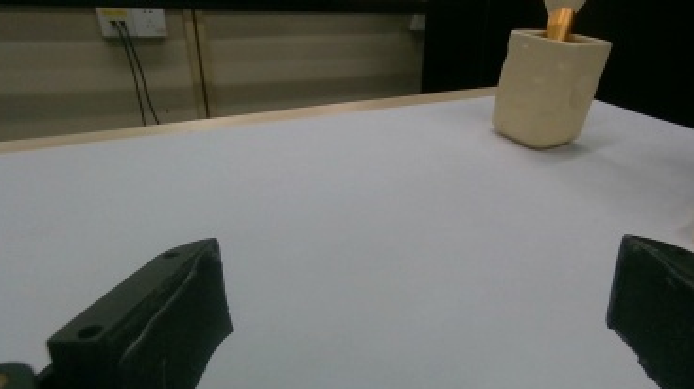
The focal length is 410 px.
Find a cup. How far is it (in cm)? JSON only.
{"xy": [551, 89], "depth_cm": 40.5}
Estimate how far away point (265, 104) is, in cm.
155.9
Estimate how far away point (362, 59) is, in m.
1.67
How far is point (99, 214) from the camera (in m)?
0.28
